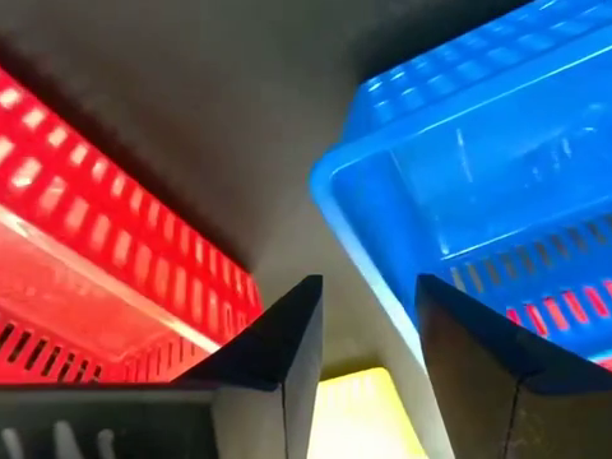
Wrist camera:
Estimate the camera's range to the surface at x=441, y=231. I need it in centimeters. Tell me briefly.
Its depth is about 16.6cm.
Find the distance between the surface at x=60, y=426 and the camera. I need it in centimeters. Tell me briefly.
About 3.6cm from the camera.
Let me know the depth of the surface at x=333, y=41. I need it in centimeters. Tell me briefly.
The depth is 12.3cm.
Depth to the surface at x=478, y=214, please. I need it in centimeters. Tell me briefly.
I'd say 16.0cm.
